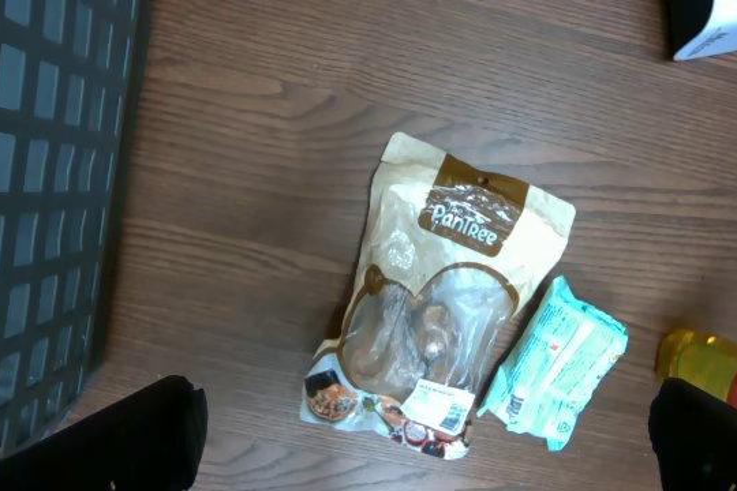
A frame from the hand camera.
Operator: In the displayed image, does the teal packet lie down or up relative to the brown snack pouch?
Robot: Down.
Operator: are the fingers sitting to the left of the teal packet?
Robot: Yes.
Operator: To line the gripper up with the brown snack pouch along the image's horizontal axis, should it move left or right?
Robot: Right.
